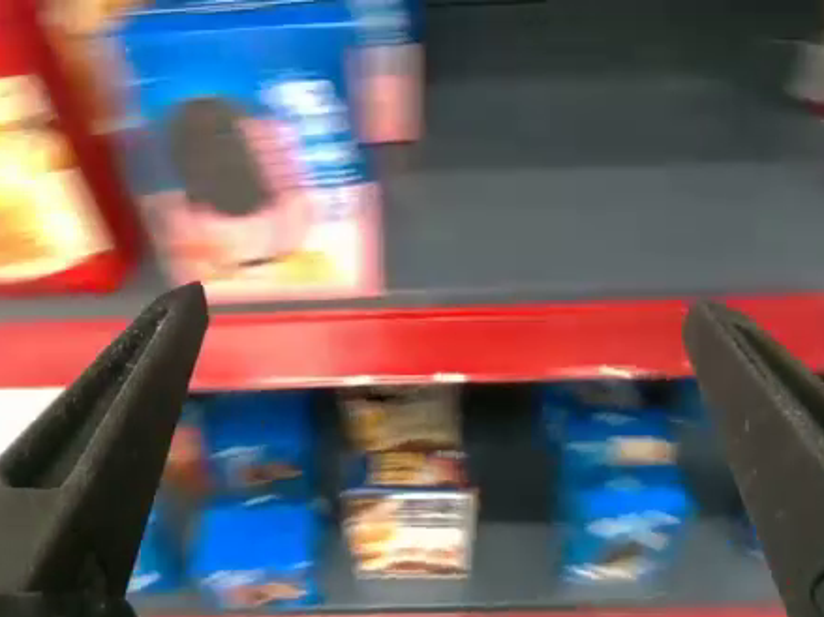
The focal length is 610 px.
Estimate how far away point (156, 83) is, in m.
0.177
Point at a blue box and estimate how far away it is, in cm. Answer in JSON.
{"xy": [256, 535], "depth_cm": 55.5}
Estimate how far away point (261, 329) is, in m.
0.232
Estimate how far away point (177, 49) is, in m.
0.172
